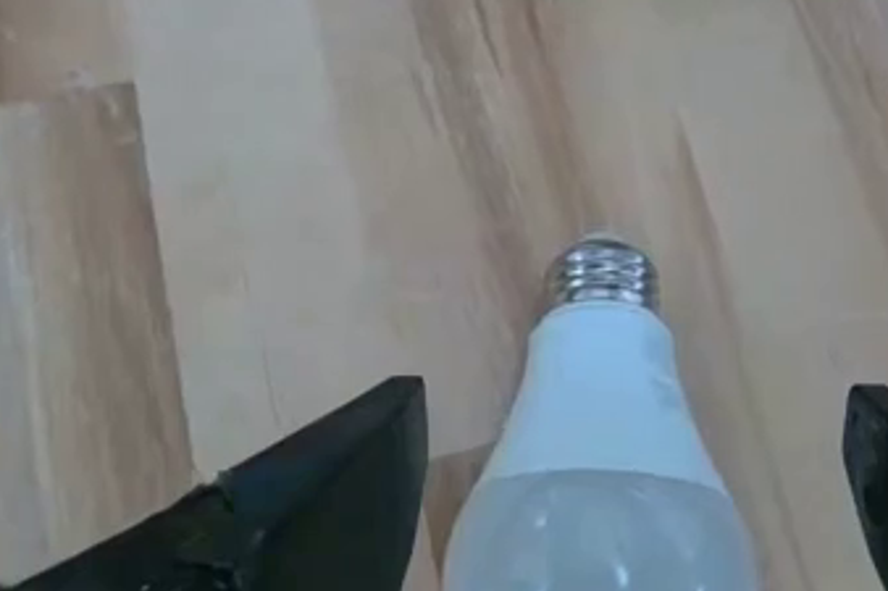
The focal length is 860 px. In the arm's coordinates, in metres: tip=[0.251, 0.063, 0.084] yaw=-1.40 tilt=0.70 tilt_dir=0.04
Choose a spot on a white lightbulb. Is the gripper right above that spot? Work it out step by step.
White lightbulb: pixel (602, 508)
Going straight down, the gripper lands at: (600, 467)
Error right in the image ≈ 0.001 m
Error up in the image ≈ -0.007 m
Image right, in the arm's axes = (cos(yaw), sin(yaw)) = (cos(-1.40), sin(-1.40)) = (0.170, -0.985)
Image up, in the arm's axes = (-sin(yaw), cos(yaw)) = (0.985, 0.170)
Move = error right × image right + error up × image up = 0.001 × (0.170, -0.985) + (-0.007) × (0.985, 0.170) = (-0.007, -0.002) m
New position = tip + move = (0.251, 0.063) + (-0.007, -0.002) = (0.244, 0.061) m
Distance to move = √((-0.007)² + (-0.002)²) = 0.007 m
Lined up (within 0.02 m)? 0.007 < 0.02, so yes
